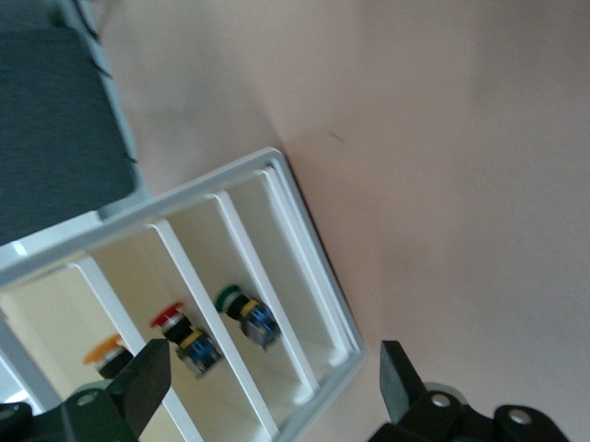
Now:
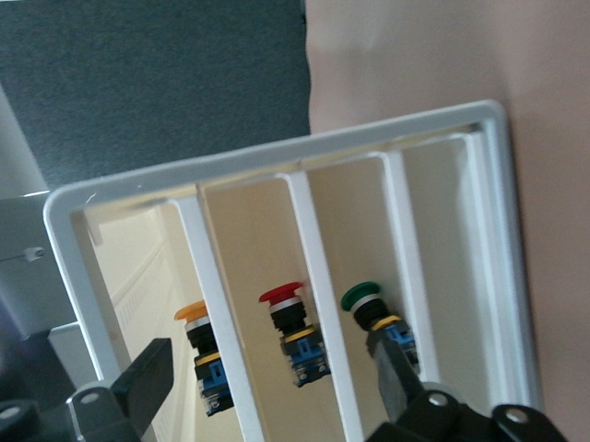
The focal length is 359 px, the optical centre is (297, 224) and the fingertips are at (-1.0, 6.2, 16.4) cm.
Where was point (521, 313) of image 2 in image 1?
[329, 276]
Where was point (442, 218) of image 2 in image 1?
[266, 227]
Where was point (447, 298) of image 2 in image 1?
[286, 280]
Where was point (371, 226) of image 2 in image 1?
[221, 245]
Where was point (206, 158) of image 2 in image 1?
[92, 227]
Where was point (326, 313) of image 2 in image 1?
[210, 315]
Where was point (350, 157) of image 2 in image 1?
[194, 201]
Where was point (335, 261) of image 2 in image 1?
[201, 278]
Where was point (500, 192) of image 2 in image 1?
[294, 203]
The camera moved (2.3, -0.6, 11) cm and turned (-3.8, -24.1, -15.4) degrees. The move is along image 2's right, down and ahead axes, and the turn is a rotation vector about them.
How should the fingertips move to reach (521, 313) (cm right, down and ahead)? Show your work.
Match in image 1: (329, 276)
Lens distortion: too large to triangulate
Estimated depth ≈ 26.9 cm
Right of the camera ≈ 17.0 cm
Down from the camera ≈ 6.7 cm
From the fingertips = (right, down, depth) − fingertips = (17.0, 6.7, 26.9) − (-1.0, 6.2, 16.4) = (18.0, 0.5, 10.5) cm
Would closing now pinch that exact spot? no
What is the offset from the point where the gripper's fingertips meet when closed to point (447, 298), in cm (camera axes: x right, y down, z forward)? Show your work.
Match in image 1: (286, 280)
Lens distortion: small, but the point shifts too little to triangulate reliably
Estimated depth ≈ 30.8 cm
Right of the camera = (x − centre x) × depth ÷ focal length = (447 − 297) × 30.8 ÷ 359 = 12.9 cm
Down from the camera = (y − centre y) × depth ÷ focal length = (298 − 224) × 30.8 ÷ 359 = 6.3 cm
From the fingertips = (right, down, depth) − fingertips = (12.9, 6.3, 30.8) − (-1.0, 6.2, 16.4) = (13.9, 0.1, 14.4) cm
Would closing now pinch that exact spot? no
